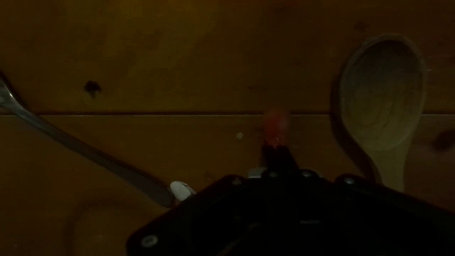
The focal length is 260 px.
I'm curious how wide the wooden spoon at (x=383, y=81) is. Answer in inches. 2.1 inches
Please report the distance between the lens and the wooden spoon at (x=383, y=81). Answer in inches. 6.4 inches
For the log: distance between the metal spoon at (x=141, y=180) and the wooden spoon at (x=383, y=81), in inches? 6.7 inches
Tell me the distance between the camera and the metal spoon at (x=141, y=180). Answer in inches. 7.2 inches
